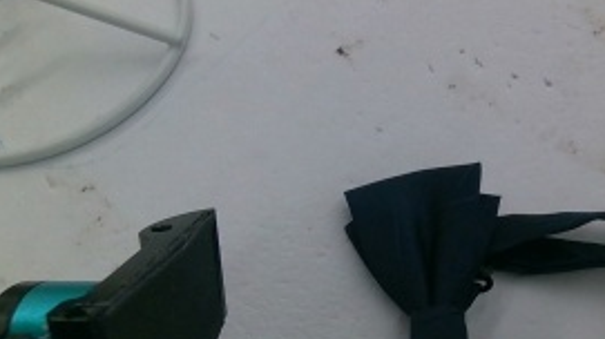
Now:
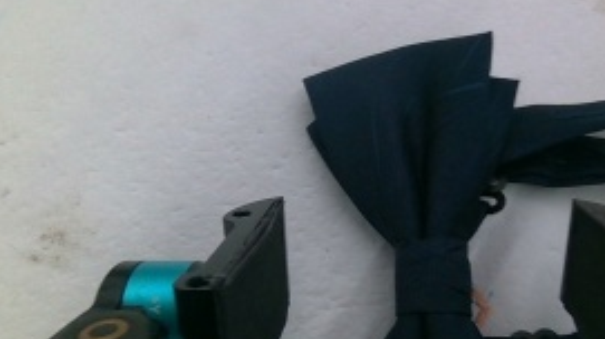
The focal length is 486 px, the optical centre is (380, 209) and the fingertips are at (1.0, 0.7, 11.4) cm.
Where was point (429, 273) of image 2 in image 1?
[436, 330]
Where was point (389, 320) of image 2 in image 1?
out of view
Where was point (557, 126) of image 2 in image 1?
[528, 228]
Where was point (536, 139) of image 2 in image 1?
[514, 237]
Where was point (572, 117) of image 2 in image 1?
[539, 222]
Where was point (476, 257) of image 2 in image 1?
[472, 327]
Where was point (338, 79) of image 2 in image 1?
[369, 192]
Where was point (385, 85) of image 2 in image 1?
[403, 197]
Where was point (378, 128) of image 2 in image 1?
[399, 227]
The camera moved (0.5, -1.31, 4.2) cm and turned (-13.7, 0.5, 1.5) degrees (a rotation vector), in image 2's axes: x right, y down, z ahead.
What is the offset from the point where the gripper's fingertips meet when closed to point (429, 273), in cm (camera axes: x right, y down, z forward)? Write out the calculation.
Same point in image 1: (436, 330)
Lens distortion: small
With the camera's turn undone = (436, 330) rotated by (13.7, -0.5, -1.5) degrees = (432, 210)
Disparity in y = 210 − 273 = -63 px
Pixels from centre = 210 − 209 = 1 px
Depth = (focal length × move down − pixels from centre × move ahead) ÷ disparity = (486 × (-1.31) − 1 × 4.2) ÷ (-63) = (-636.66 − 4.2) ÷ (-63) = -640.86 ÷ (-63) = 10.2 cm
Right of the camera = (x − centre x) × depth ÷ focal length = (429 − 380) × 10.2 ÷ 486 = 1.0 cm
Down from the camera = (y − centre y) × depth ÷ focal length = (273 − 209) × 10.2 ÷ 486 = 1.3 cm
From the fingertips = (right, down, depth) − fingertips = (1.0, 1.3, 10.2) − (1.0, 0.7, 11.4) = (0.0, 0.6, -1.2) cm
Is that point where the fingertips would close? yes
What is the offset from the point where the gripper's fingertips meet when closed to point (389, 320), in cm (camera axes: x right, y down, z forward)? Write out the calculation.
Same point in image 1: out of view, so can't triangulate
Estimated depth ≈ 12.2 cm
Right of the camera = (x − centre x) × depth ÷ focal length = (389 − 380) × 12.2 ÷ 486 = 0.2 cm
Down from the camera = (y − centre y) × depth ÷ focal length = (320 − 209) × 12.2 ÷ 486 = 2.8 cm
From the fingertips = (right, down, depth) − fingertips = (0.2, 2.8, 12.2) − (1.0, 0.7, 11.4) = (-0.8, 2.1, 0.8) cm
Is that point where the fingertips would close? no
